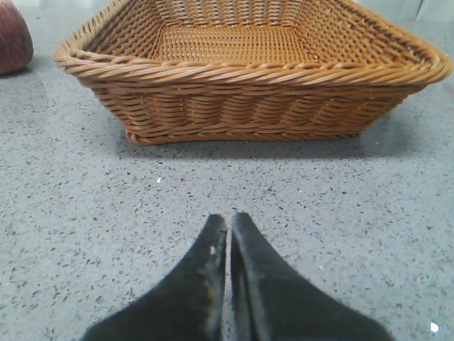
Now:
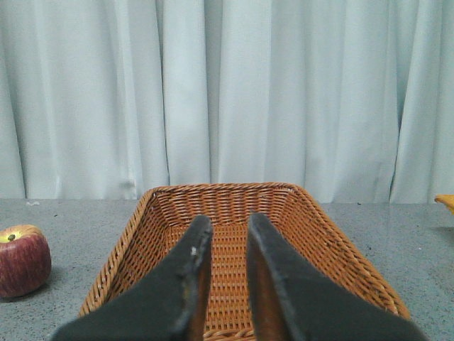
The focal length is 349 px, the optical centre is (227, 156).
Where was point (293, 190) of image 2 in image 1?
out of view
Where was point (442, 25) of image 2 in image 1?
out of view
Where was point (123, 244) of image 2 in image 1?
[109, 10]
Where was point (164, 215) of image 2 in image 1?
[159, 11]
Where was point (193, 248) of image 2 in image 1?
on the gripper
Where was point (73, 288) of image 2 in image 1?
[61, 71]
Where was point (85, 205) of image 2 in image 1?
[70, 11]
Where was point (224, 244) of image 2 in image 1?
[229, 41]
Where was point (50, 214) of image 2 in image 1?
[31, 17]
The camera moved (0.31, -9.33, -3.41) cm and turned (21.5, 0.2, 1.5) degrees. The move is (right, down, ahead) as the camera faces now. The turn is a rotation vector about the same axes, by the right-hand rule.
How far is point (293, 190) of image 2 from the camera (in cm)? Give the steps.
Same point in image 1: out of view, so can't triangulate
Depth by eye ≈ 53.9 cm
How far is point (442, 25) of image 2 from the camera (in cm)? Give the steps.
Same point in image 1: out of view, so can't triangulate
Depth by eye ≈ 61.7 cm
